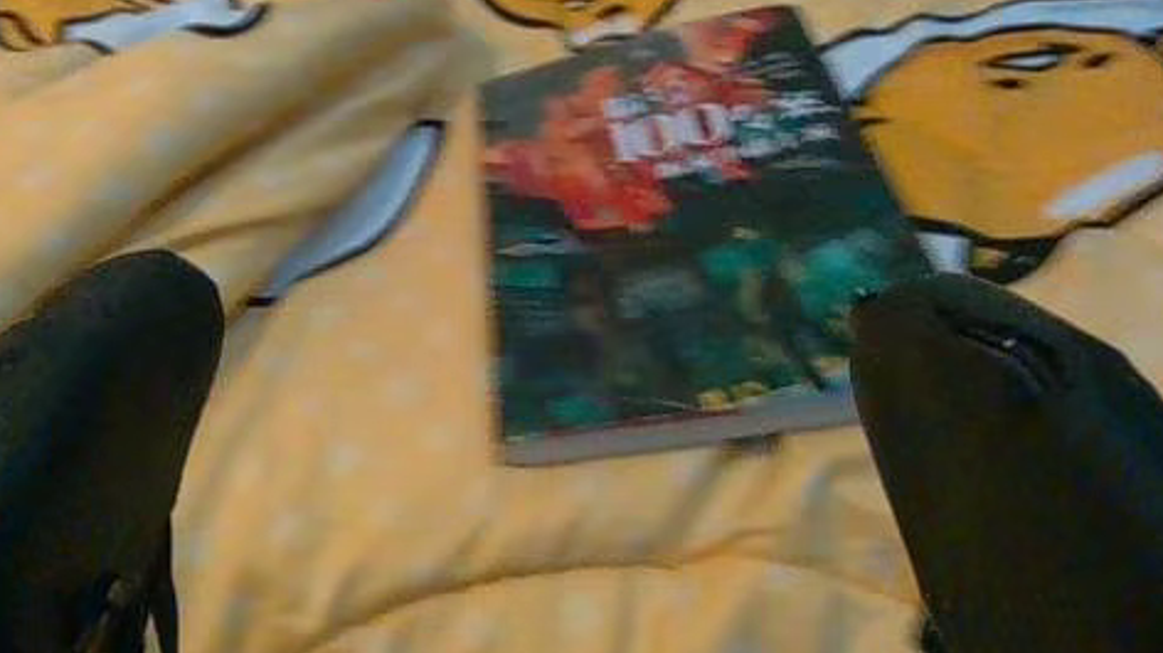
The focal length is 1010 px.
How wide is the book at (681, 227), so I know how far to open the claw (mm)? Roughly is fine.
Answer: Roughly 140 mm.
So how far away from us is the book at (681, 227) in this picture (mm)? Roughly is fine.
Answer: Roughly 353 mm.
please estimate depth for the yellow blanket at (400, 585)
(in mm) Roughly is fine.
Answer: Roughly 296 mm.
